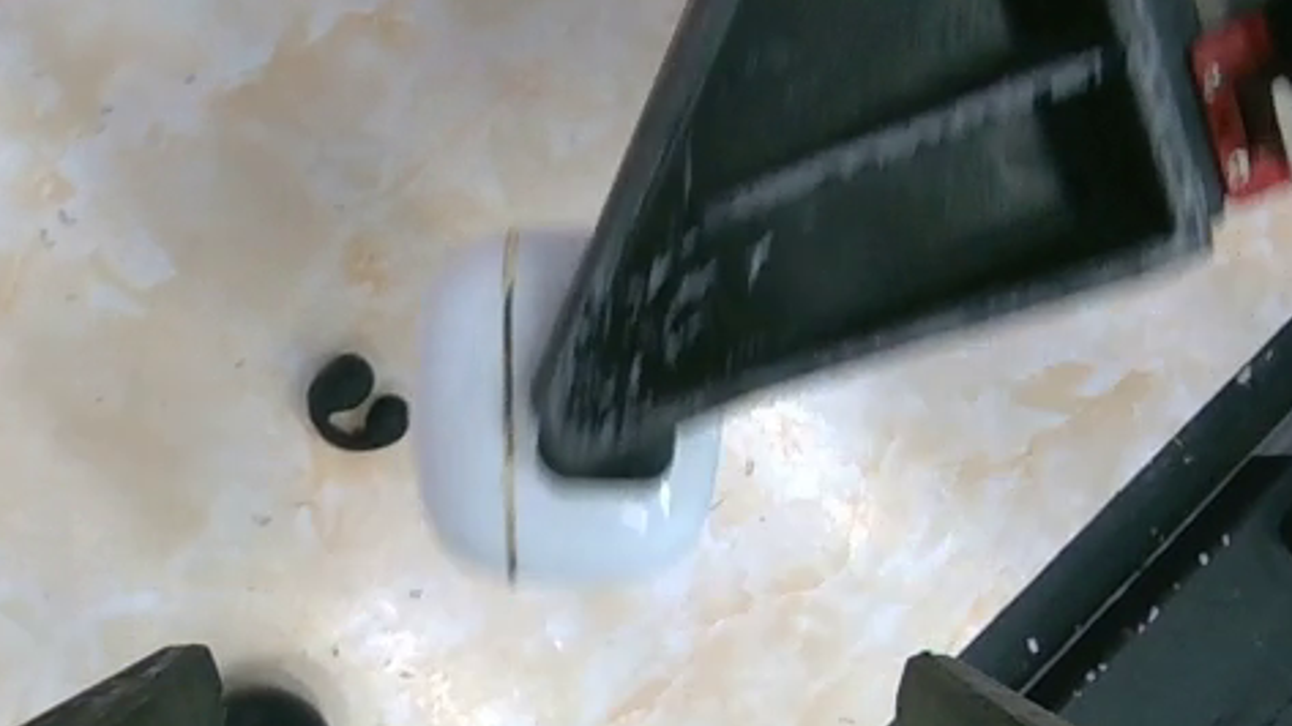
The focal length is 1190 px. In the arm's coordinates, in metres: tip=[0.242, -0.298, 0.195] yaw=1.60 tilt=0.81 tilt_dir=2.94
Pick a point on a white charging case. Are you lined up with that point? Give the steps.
White charging case: pixel (534, 525)
Going straight down, the gripper lands at: (394, 549)
Error right in the picture ~ 0.004 m
Error up in the picture ~ 0.018 m
Picture right, in the arm's axes = (cos(yaw), sin(yaw)) = (cos(1.60), sin(1.60)) = (-0.029, 1.000)
Picture up, in the arm's axes = (-sin(yaw), cos(yaw)) = (-1.000, -0.029)
Move = error right * picture right + error up * picture up = 0.004 * (-0.029, 1.000) + 0.018 * (-1.000, -0.029) = (-0.018, 0.003) m
Goal = tip + move = (0.242, -0.298) + (-0.018, 0.003) = (0.224, -0.295) m
Length of the move = sqrt((-0.018)**2 + 0.003**2) = 0.018 m
Lined up (within 0.02 m)? 0.018 < 0.02, so yes
